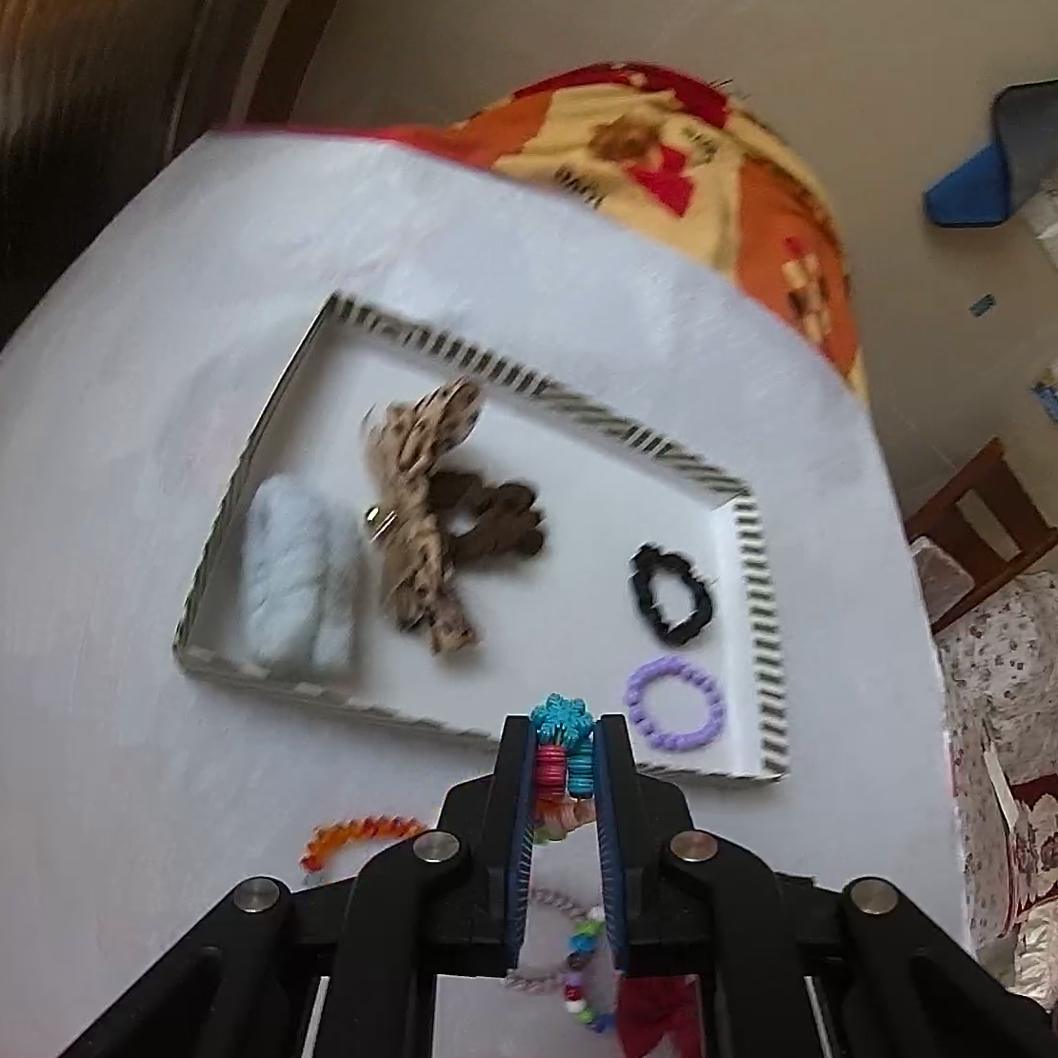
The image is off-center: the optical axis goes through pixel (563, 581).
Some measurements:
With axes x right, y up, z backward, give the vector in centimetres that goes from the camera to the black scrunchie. (5.2, 1.4, -37.0)
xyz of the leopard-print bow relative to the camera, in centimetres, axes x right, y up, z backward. (-7.8, 7.1, -28.2)
